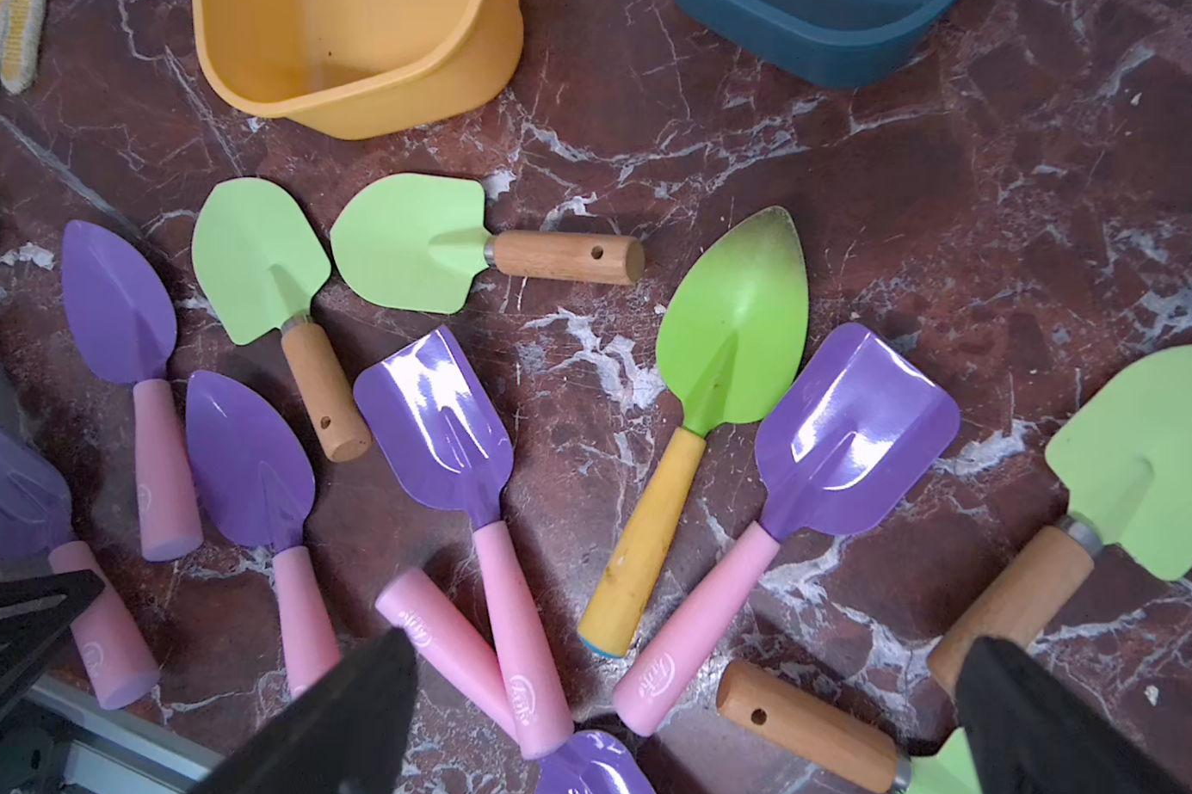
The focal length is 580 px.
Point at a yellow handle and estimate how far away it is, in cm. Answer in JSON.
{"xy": [619, 600], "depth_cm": 26.5}
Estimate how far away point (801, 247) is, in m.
0.298
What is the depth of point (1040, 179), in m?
0.280
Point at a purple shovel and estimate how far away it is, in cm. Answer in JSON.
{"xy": [860, 428], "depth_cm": 27.2}
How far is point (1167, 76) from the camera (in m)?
0.273
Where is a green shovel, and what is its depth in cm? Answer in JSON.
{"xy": [733, 324], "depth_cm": 29.7}
